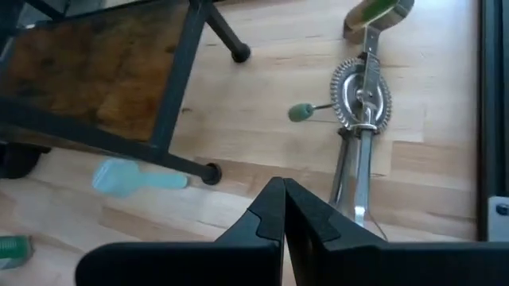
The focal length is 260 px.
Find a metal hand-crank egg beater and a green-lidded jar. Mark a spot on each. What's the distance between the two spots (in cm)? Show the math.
Metal hand-crank egg beater: pixel (361, 102), depth ~ 26.8 cm
Green-lidded jar: pixel (17, 250), depth ~ 44.2 cm
Gap in the image plane ~ 57.3 cm
Depth gap = 44.2 - 26.8 = 17.4 cm
Straight-line distance = sqrt(gap in the image plane**2 + depth gap**2) = sqrt(57.3**2 + 17.4**2) = 59.9 cm
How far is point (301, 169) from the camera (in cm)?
30.7
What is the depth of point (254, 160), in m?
0.335
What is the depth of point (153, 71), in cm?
28.9
